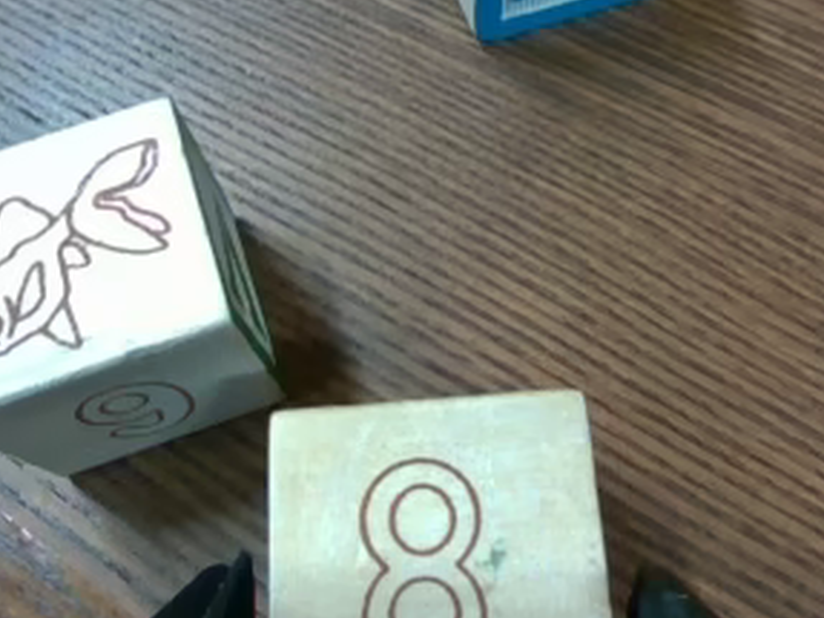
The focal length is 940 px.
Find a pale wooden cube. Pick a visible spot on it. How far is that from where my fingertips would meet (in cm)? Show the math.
Where the fingertips would meet: pixel (436, 610), depth ≈ 9.5 cm
Pale wooden cube: pixel (437, 559), depth ≈ 8.2 cm
Forward = object depth - fingertip depth = 8.2 - 9.5 = -1.3 cm
Right of the fingertips ≈ 0.0 cm
Down from the fingertips ≈ -0.9 cm
Straight-line distance = √(forward² + right² + down²) = √((-1.3)² + 0.0² + (-0.9)²) = 1.6 cm
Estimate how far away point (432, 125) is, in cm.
13.5
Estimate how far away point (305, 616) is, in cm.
8.0
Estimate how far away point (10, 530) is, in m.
0.115
